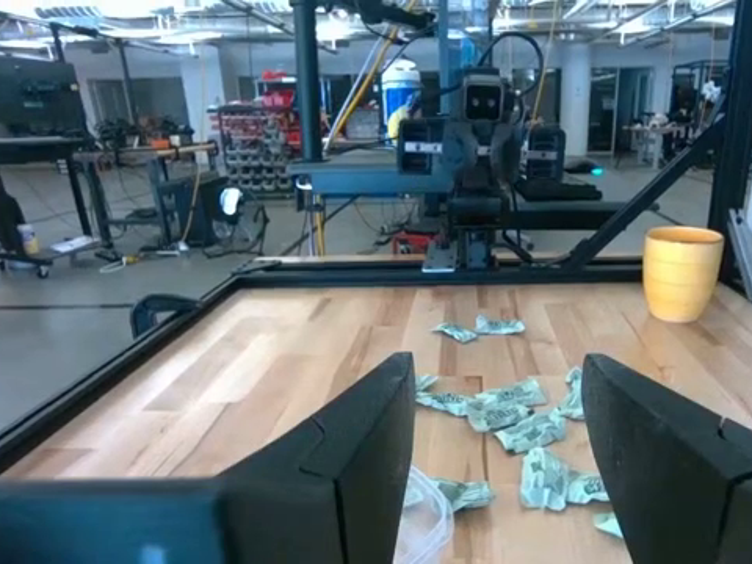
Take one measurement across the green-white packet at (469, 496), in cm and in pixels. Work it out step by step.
Physical size ≈ 2.8 cm
Edges: (444, 494), (493, 498)
Size in the image = √((493 − 444)² + (498 − 494)²) = 49 px
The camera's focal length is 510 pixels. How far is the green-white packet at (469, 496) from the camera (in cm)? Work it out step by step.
Depth = focal length × physical size / size in the image = 510 × 2.8 / 49 = 29.1 cm
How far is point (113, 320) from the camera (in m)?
2.25
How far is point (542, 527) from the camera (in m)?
0.27
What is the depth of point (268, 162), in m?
3.31
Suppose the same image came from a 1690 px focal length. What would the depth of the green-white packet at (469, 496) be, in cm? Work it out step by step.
Depth = focal length × physical size / size in the image = 1690 × 2.8 / 49 = 96.6 cm
